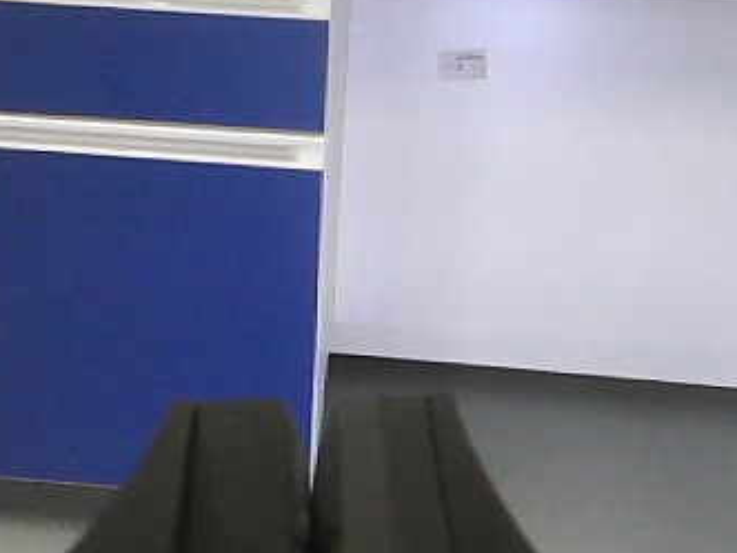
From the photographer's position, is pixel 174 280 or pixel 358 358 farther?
pixel 358 358

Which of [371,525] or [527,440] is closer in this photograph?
[371,525]

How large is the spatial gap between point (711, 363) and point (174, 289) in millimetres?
780

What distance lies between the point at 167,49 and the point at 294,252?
0.749ft

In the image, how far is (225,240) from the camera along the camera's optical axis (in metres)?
1.036

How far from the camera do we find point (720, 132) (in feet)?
4.332

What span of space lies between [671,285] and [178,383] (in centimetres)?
66.6

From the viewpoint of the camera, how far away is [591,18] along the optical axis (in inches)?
49.34

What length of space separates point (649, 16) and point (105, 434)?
0.762 metres

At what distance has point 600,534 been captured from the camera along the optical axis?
1284mm

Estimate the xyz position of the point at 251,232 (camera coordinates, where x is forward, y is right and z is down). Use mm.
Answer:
(1031, -110, -42)

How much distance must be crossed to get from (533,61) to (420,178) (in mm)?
205

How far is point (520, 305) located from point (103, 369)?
0.588 m

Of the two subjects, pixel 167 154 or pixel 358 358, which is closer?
pixel 167 154

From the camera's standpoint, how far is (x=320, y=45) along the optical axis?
3.046ft

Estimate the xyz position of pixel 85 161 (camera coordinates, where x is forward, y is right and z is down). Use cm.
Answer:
(99.7, -26.2, -10.7)

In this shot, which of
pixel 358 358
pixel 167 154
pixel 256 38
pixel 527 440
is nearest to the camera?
pixel 256 38

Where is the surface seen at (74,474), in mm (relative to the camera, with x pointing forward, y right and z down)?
(1206, -322, 216)

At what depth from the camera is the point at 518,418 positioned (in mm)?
1433

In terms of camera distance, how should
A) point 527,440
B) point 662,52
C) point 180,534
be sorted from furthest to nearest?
1. point 527,440
2. point 662,52
3. point 180,534

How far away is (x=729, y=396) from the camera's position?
4.908 ft

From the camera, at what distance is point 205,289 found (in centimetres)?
106.8

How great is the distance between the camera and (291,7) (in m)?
0.913
